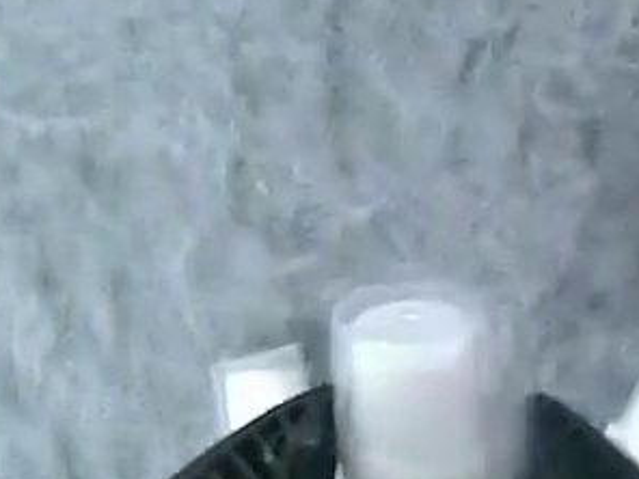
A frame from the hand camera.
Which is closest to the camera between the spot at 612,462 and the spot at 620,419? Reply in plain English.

The spot at 612,462 sits closer.

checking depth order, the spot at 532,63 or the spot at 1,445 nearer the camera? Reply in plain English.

The spot at 532,63 sits closer.

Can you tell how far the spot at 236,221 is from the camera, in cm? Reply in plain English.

It's roughly 21.4 centimetres from the lens.

